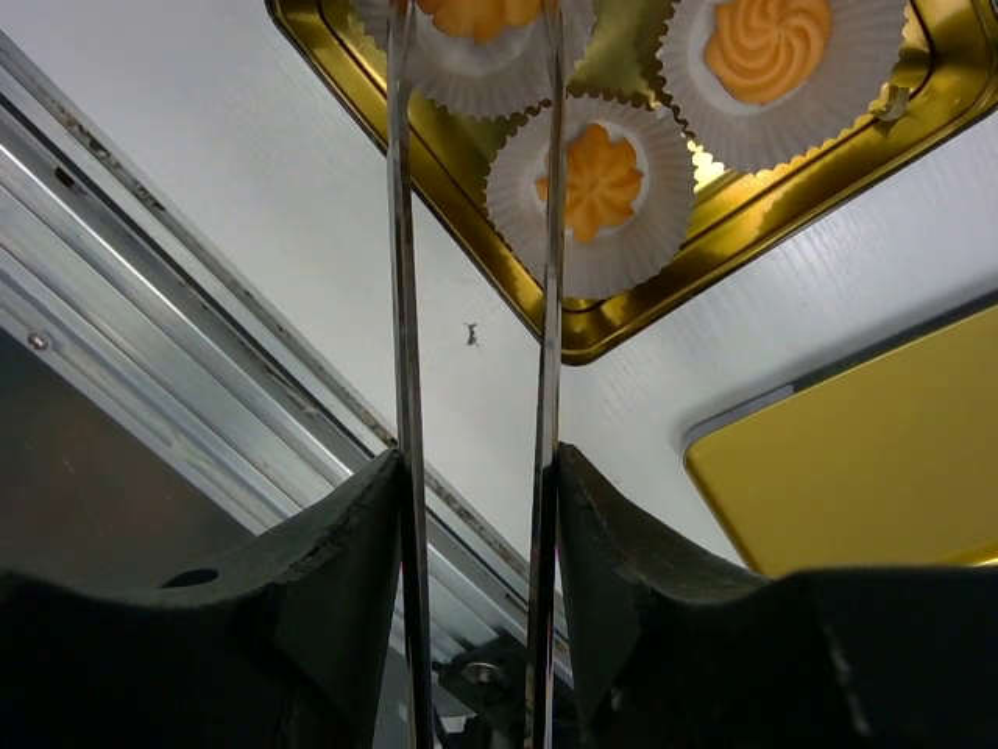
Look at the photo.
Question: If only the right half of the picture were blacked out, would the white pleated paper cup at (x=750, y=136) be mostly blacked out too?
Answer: yes

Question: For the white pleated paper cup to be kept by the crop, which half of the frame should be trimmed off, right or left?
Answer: left

